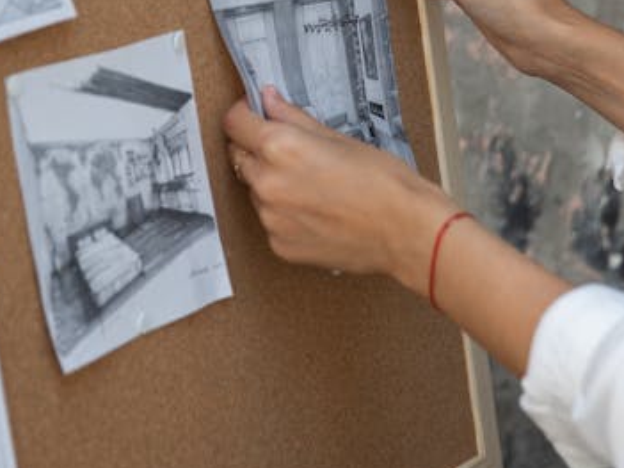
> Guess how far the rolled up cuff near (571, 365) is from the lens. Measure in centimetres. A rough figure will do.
143 centimetres.
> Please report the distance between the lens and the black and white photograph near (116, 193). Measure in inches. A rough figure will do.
57 inches.
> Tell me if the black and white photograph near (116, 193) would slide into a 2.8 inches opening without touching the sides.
No.
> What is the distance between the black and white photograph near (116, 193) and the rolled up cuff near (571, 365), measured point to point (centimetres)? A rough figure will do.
27 centimetres.
